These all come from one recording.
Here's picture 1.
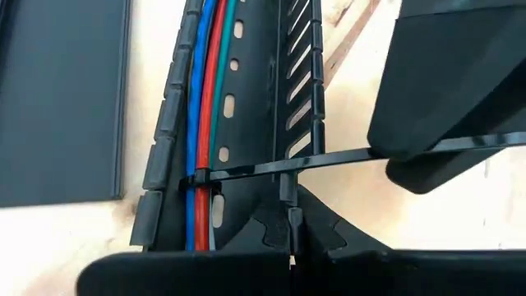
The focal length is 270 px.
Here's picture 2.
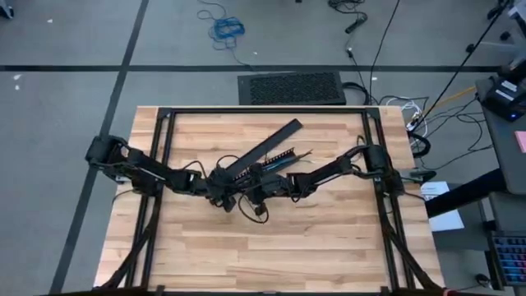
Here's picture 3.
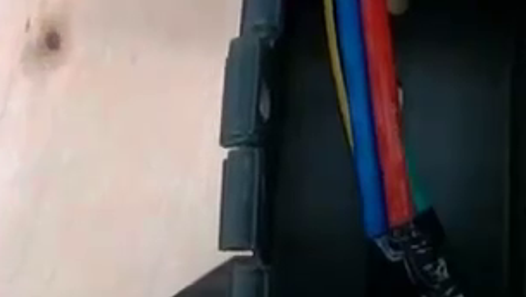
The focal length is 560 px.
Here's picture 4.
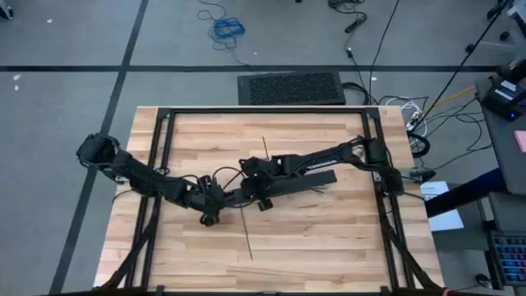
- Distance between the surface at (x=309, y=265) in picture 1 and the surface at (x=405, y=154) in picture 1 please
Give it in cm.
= 3.9
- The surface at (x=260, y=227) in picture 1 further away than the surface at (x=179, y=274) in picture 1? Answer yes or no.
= Yes.
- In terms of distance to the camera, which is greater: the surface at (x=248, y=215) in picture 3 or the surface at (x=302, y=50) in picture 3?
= surface at (x=302, y=50) in picture 3
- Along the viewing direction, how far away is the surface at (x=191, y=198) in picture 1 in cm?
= 9.7
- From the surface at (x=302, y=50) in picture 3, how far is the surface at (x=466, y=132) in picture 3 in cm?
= 3.6
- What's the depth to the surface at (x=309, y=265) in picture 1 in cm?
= 7.3
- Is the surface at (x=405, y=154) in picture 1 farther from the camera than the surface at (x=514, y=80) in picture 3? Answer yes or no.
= No.
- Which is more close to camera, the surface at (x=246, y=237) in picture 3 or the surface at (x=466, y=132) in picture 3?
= surface at (x=246, y=237) in picture 3
